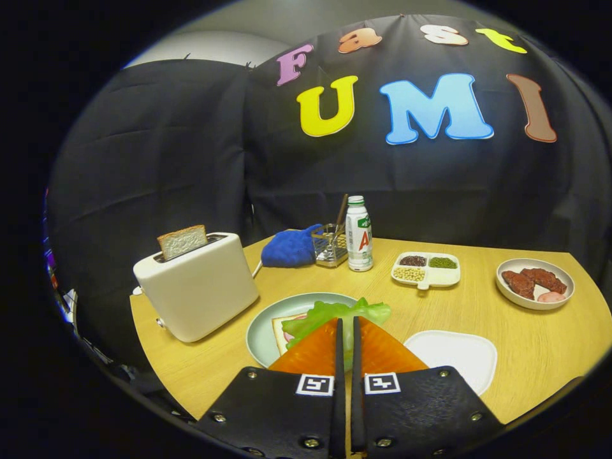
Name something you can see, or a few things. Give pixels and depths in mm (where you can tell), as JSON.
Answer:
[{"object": "blue cloth", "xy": [290, 248], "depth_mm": 575}, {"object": "green plate", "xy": [261, 331], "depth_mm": 286}, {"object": "empty white tray", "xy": [456, 354], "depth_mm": 168}, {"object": "leafy greens", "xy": [335, 312]}, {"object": "bottle", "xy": [358, 234], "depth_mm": 457}, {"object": "toaster", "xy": [197, 287], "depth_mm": 306}]

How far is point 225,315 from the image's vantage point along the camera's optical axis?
34.7 centimetres

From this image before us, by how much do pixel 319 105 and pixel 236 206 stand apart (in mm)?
744

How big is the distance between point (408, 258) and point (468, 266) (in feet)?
0.512

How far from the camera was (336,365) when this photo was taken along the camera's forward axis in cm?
7.7

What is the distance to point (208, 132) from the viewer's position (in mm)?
933

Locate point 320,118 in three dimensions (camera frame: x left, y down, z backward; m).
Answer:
(-0.032, -0.509, -0.730)

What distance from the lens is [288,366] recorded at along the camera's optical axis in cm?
7.8

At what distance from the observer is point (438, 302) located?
0.297 metres

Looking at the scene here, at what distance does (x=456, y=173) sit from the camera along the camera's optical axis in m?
0.461

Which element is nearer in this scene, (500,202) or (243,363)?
(243,363)

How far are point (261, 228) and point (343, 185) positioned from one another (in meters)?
0.597

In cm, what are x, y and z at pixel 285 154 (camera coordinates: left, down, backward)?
(10.4, -38.6, -89.2)

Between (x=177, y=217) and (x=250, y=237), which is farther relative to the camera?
(x=250, y=237)

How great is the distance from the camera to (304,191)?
871mm

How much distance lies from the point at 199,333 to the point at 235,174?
1008mm

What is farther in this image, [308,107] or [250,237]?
[250,237]

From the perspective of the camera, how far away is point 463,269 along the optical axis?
14.66 inches
